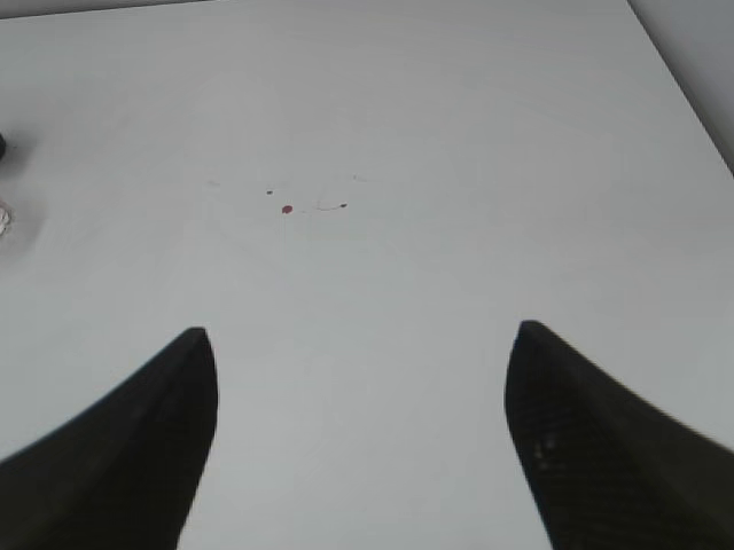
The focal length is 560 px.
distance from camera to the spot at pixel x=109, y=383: 36 cm.
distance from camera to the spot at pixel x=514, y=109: 50 cm.
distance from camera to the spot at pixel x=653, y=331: 36 cm.
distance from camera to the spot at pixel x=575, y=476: 9 cm.
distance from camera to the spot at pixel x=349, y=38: 58 cm.
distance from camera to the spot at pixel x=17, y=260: 43 cm.
